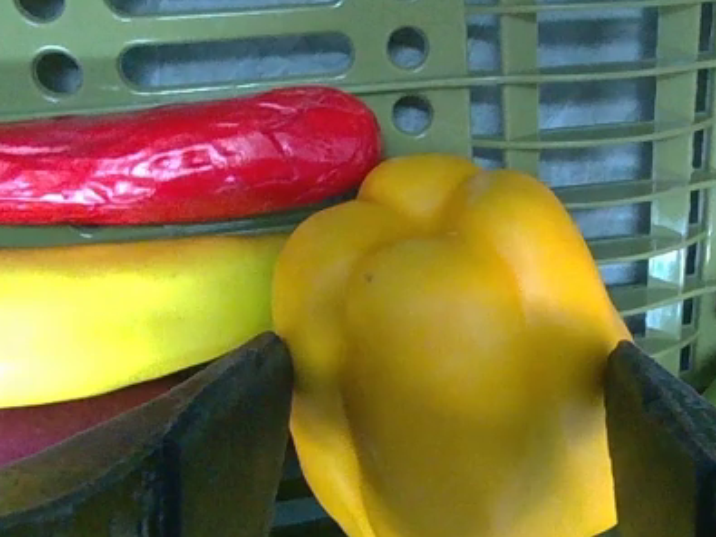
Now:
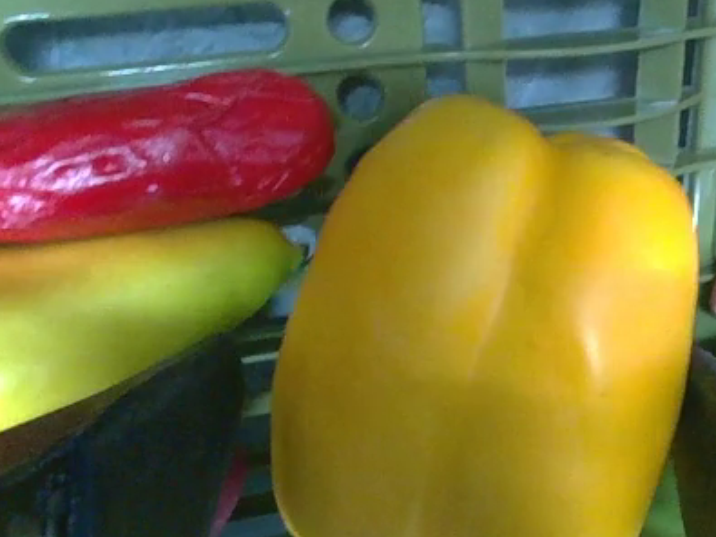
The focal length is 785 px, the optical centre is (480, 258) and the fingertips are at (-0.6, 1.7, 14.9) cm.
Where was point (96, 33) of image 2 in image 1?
[193, 59]
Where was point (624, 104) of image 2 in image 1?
[643, 126]
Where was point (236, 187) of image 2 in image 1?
[299, 181]
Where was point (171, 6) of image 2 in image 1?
[256, 34]
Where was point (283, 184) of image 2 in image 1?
[338, 180]
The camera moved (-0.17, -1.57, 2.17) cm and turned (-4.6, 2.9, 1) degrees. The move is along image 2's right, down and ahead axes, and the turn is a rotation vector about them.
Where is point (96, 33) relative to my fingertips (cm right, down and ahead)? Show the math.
In image 1: (193, 59)
Lens distortion: small
With the camera's turn undone = (193, 59) rotated by (4.6, -2.9, -1) degrees = (135, -9)
Parallax in y = -9 - 33 = -42 px
Pixels from centre = -9 - 258 = -267 px
Depth = (focal length * move down - pixels from centre * move ahead) / parallax = (785 * (-1.57) - (-267) * 2.17) / (-42) = (-1232.45 - (-579.39)) / (-42) = -653.06 / (-42) = 15.5 cm
Right of the camera = (x - centre x) * depth / focal length = (96 - 480) * 15.5 / 785 = -7.6 cm
Down from the camera = (y - centre y) * depth / focal length = (33 - 258) * 15.5 / 785 = -4.4 cm
Offset = (right, down, depth) - fingertips = (-7.6, -4.4, 15.5) - (-0.6, 1.7, 14.9) = (-7.0, -6.1, 0.6) cm
Between the fingers? no
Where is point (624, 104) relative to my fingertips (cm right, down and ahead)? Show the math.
In image 1: (643, 126)
Lens distortion: small
With the camera's turn undone = (643, 126) rotated by (4.6, -2.9, -1) degrees = (601, 59)
Parallax in y = 59 - 104 = -45 px
Pixels from centre = 59 - 258 = -199 px
Depth = (focal length * move down - pixels from centre * move ahead) / parallax = (785 * (-1.57) - (-199) * 2.17) / (-45) = (-1232.45 - (-431.83)) / (-45) = -800.62 / (-45) = 17.8 cm
Right of the camera = (x - centre x) * depth / focal length = (624 - 480) * 17.8 / 785 = 3.3 cm
Down from the camera = (y - centre y) * depth / focal length = (104 - 258) * 17.8 / 785 = -3.5 cm
Offset = (right, down, depth) - fingertips = (3.3, -3.5, 17.8) - (-0.6, 1.7, 14.9) = (3.9, -5.2, 2.9) cm
Between the fingers? no
